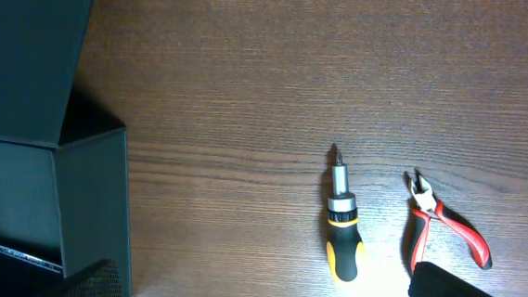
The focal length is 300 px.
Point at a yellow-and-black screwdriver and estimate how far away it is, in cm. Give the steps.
Position in the image: (346, 254)
Endpoints: (332, 176), (351, 281)
Size in the image = √((351 − 332)² + (281 − 176)²) = 107 px
Actual size ≈ 8.8 cm
Distance from the camera = focal length × actual size / size in the image = 300 × 8.8 / 107 = 24.7 cm
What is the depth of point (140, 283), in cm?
29.8
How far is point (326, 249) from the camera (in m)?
0.275
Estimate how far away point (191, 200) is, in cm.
26.7
